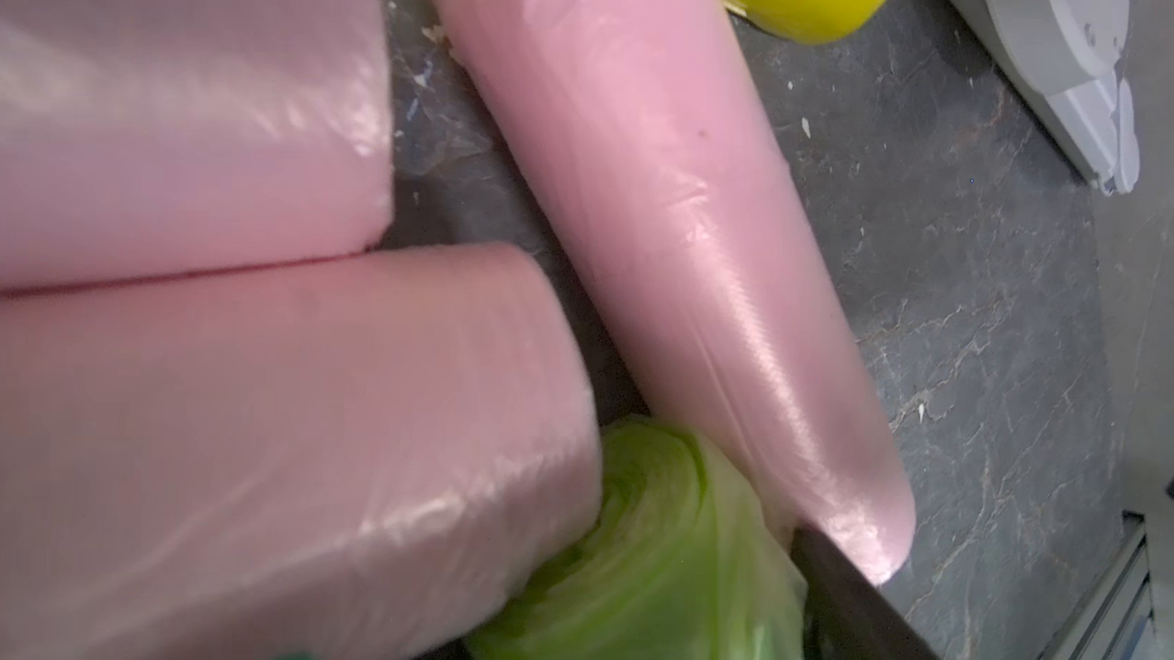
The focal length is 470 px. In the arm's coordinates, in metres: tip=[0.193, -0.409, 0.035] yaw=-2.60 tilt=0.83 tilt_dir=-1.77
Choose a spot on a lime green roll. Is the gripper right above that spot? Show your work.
Lime green roll: at (664, 597)
Where the gripper would land: (637, 567)
Error right in the picture ≈ -0.015 m, after correcting for the viewing angle (in raw pixels, the point is right of the landing spot)
Error up in the picture ≈ 0.009 m, after correcting for the viewing angle (in raw pixels, the point is below the landing spot)
Picture right, in the arm's axes = (cos(yaw), sin(yaw)) = (cos(-2.60), sin(-2.60)) = (-0.857, -0.516)
Picture up, in the arm's axes = (-sin(yaw), cos(yaw)) = (0.516, -0.857)
Move = error right × picture right + error up × picture up = -0.015 × (-0.857, -0.516) + 0.009 × (0.516, -0.857) = (0.017, 0.000) m
Target = tip + move = (0.193, -0.409) + (0.017, 0.000) = (0.210, -0.409) m
Distance to move = √(0.017² + 0.000²) = 0.017 m
Lined up (within 0.02 m)? 0.017 < 0.02, so yes
